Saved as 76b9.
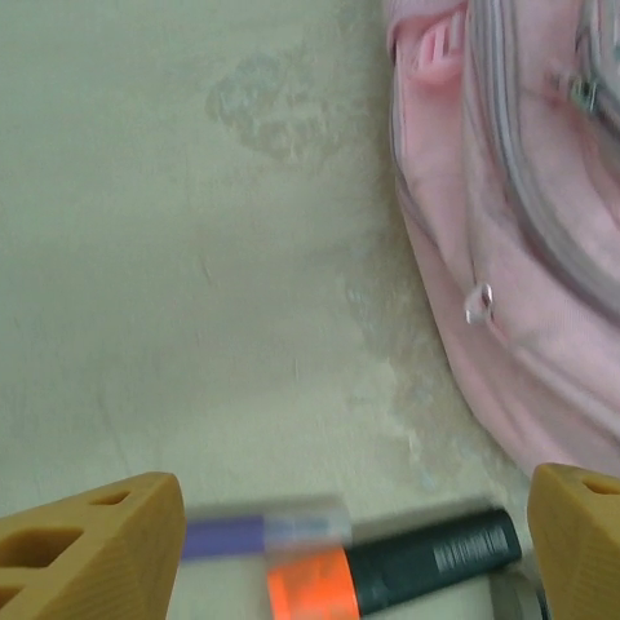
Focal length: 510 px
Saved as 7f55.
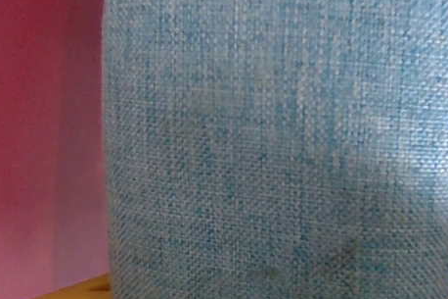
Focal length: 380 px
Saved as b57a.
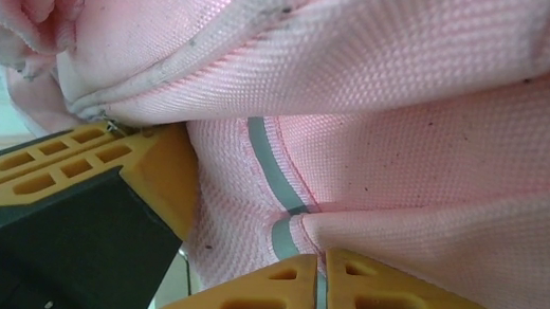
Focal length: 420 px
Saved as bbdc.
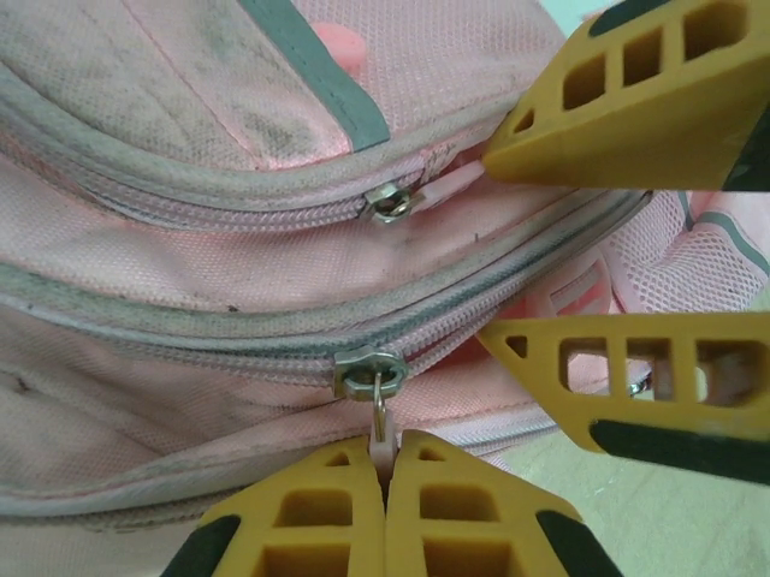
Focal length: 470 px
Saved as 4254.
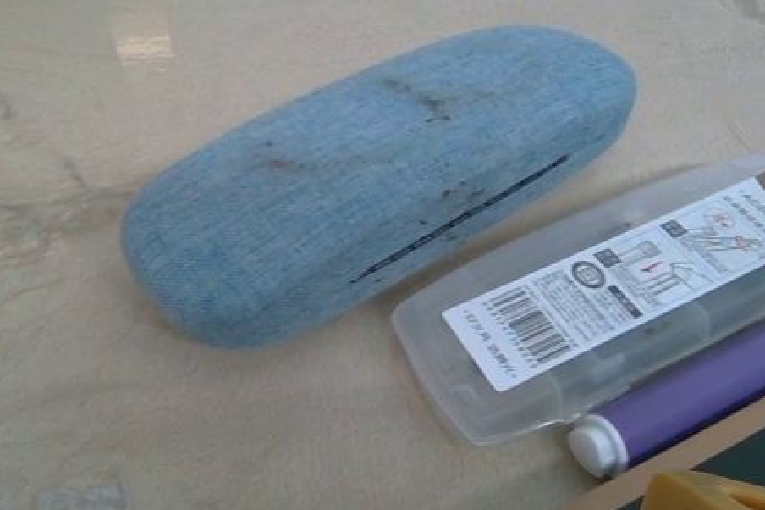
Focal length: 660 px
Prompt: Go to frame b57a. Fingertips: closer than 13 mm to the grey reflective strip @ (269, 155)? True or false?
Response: False.

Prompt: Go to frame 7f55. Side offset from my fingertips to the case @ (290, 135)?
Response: Right by 3 mm.

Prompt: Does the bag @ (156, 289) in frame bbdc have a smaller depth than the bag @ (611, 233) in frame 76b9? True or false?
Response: True.

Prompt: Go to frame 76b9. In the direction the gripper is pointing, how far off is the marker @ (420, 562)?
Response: 66 mm.

